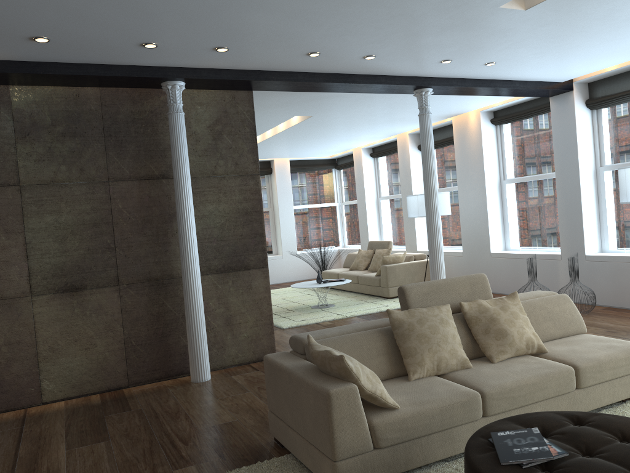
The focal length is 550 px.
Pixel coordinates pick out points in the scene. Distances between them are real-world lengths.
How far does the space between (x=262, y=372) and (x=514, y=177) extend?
5.62 metres

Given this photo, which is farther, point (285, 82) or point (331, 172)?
point (331, 172)

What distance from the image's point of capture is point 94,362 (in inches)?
203

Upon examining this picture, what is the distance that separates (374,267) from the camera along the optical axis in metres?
10.3

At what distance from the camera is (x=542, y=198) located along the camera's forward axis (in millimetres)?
8351

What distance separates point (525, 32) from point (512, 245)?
15.4 ft

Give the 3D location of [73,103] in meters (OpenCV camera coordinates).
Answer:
(-2.26, -1.24, 5.11)

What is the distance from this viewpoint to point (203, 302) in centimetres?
561

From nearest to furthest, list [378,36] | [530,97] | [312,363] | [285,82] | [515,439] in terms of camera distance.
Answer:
1. [515,439]
2. [312,363]
3. [378,36]
4. [285,82]
5. [530,97]

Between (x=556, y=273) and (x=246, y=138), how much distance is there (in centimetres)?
492

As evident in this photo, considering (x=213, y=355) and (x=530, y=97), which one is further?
(x=530, y=97)

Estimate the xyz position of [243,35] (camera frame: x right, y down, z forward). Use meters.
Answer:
(-0.57, -1.62, 4.40)

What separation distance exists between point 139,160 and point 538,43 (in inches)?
160

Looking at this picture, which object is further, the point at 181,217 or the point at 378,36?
the point at 181,217

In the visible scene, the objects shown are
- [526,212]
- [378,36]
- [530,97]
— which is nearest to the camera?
[378,36]

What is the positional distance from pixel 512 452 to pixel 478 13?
11.1 ft

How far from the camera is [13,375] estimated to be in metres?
4.88

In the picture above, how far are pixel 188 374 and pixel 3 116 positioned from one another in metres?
2.96

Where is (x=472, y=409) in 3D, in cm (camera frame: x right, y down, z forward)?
(92, 101, 318)

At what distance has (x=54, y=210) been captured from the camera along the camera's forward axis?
5.03 meters

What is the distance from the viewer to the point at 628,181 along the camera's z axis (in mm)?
5436

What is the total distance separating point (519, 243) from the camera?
8866 millimetres

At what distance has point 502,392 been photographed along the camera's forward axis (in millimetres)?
3280
